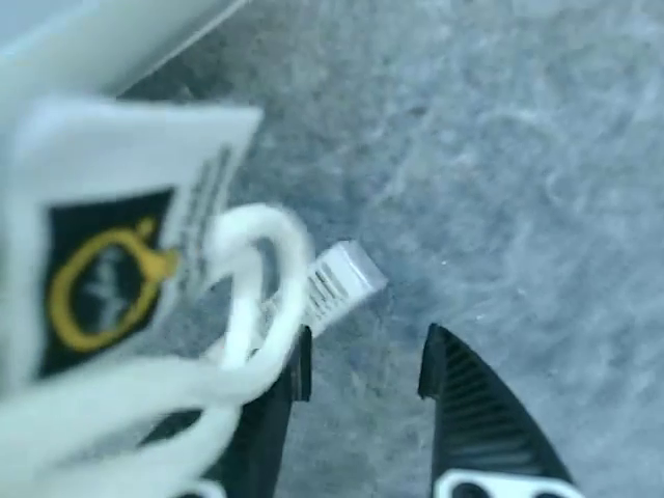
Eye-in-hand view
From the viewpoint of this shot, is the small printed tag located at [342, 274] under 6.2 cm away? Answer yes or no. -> No.
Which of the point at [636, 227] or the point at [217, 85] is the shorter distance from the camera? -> Pretty sure it's the point at [636, 227].
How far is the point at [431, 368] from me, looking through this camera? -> It's about 11 cm away.
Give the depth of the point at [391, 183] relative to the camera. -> I'd say 12 cm.
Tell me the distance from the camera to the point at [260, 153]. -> Looks like 13 cm.
